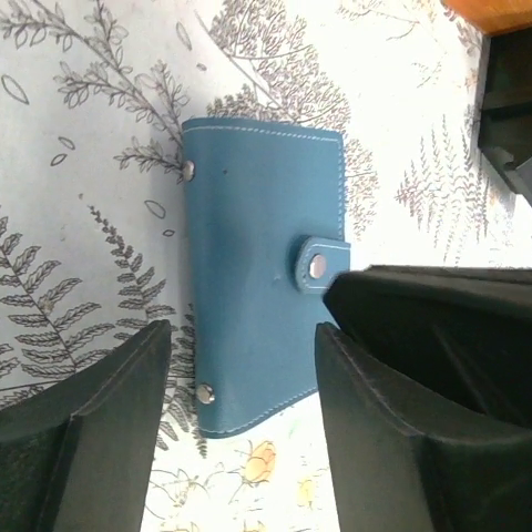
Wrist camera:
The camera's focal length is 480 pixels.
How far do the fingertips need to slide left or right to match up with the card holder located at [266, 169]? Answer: right: 0.3 in
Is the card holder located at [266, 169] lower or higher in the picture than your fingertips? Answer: higher
